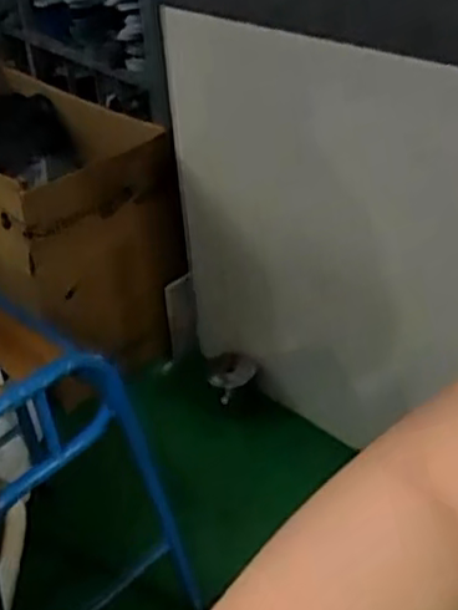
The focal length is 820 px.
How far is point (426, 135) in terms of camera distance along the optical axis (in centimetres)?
144.0

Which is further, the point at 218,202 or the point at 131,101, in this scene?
the point at 131,101

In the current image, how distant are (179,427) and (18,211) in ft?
1.813

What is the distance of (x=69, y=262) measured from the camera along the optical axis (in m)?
1.580

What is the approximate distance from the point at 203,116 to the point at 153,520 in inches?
28.39

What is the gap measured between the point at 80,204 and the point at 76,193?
0.090 ft

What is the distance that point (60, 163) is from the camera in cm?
199.5

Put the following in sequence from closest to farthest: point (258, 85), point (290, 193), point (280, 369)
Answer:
point (258, 85) → point (290, 193) → point (280, 369)

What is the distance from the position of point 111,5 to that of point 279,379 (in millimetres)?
846

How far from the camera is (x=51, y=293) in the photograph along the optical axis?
1.605m

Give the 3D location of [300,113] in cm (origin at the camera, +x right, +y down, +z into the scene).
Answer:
(12.4, -33.2, 140.2)

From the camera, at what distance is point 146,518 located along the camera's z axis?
57.84 inches

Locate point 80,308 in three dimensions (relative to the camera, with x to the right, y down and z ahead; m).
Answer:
(-0.305, 0.006, 1.662)

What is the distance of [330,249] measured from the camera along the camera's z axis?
5.030 feet

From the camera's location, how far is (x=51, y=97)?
2118mm

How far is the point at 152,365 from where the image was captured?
1.815 m

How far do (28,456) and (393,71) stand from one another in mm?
931

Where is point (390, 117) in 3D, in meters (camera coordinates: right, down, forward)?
(0.286, -0.333, 1.440)

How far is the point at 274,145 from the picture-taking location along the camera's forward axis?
1436 millimetres

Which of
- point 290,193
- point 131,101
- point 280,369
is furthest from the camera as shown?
point 131,101

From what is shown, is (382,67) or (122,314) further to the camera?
(122,314)

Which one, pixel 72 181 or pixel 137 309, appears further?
pixel 137 309

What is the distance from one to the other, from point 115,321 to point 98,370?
2.363ft
